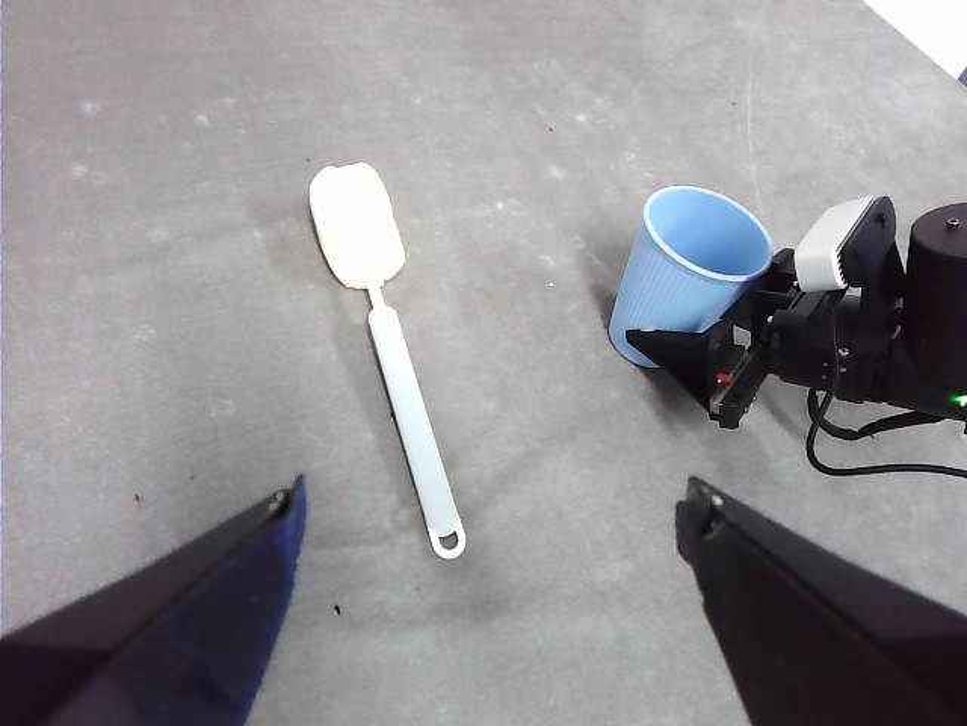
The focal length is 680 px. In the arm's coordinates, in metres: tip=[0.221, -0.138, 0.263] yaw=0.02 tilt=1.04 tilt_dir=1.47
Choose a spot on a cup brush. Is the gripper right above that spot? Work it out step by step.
Cup brush: pixel (390, 348)
Spot straight below the gripper: below the picture
Gap right in the picture ≈ -0.023 m
Gap up in the picture ≈ 0.216 m
Picture right, in the arm's axes = (cos(yaw), sin(yaw)) = (cos(0.02), sin(0.02)) = (1.000, 0.020)
Picture up, in the arm's axes = (-sin(yaw), cos(yaw)) = (-0.020, 1.000)
Move = gap right * picture right + gap up * picture up = -0.023 * (1.000, 0.020) + 0.216 * (-0.020, 1.000) = (-0.027, 0.216) m
Target = tip + move = (0.221, -0.138) + (-0.027, 0.216) = (0.194, 0.078) m
Length of the move = sqrt((-0.027)^2 + 0.216^2) = 0.218 m
Lined up (within 0.02 m)? 0.218 >= 0.02, so no
